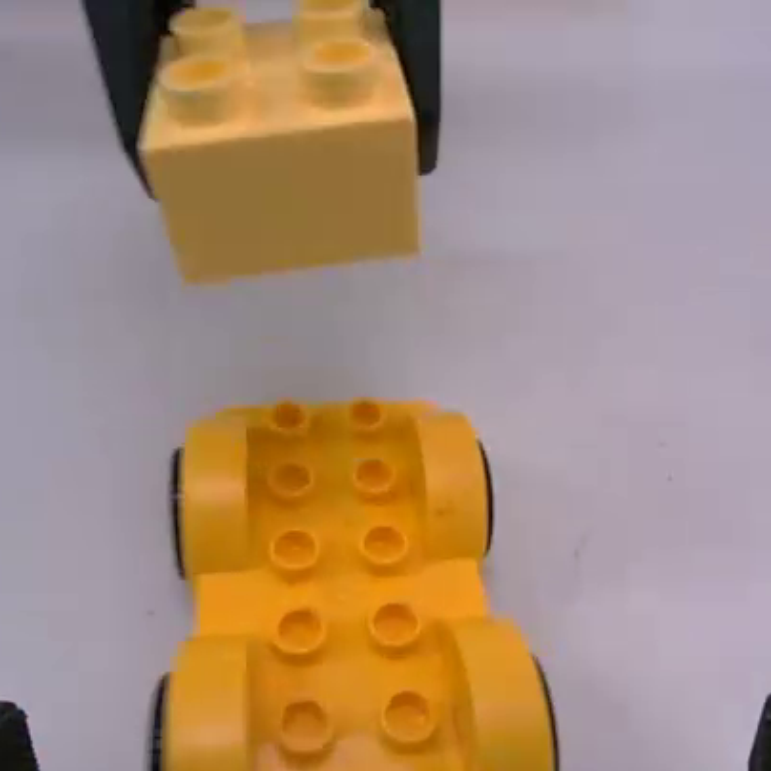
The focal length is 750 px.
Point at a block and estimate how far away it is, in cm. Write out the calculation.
Pixel: (294, 199)
Edges: (140, 153), (414, 115)
Size in the image = sqrt((414 - 140)^2 + (153 - 115)^2) = 277 px
Actual size: about 3.2 cm
Distance from the camera = focal length * actual size / size in the image = 750 * 3.2 / 277 = 8.7 cm
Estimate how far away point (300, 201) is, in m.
0.09
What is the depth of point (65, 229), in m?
0.23
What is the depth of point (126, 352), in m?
0.20
